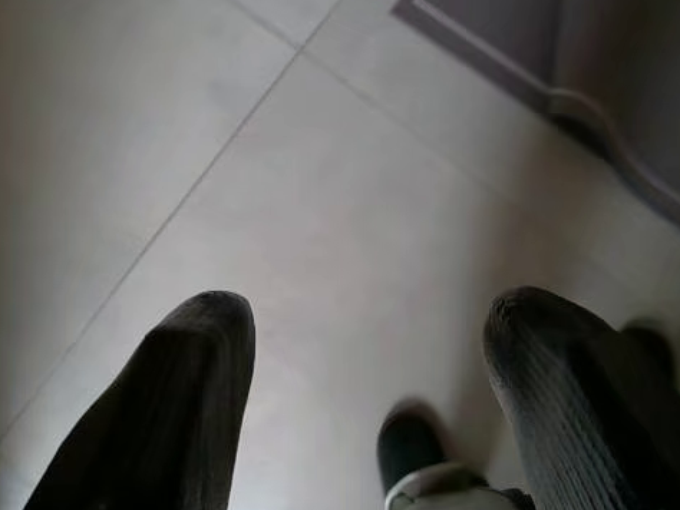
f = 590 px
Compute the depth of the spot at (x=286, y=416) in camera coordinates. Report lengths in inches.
About 24.9 inches
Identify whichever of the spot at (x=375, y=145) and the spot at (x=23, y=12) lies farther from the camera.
The spot at (x=23, y=12)
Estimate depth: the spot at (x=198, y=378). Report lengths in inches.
About 2.7 inches
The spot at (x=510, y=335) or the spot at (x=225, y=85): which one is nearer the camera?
The spot at (x=510, y=335)
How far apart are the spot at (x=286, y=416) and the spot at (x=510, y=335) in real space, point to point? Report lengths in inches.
About 22.5 inches
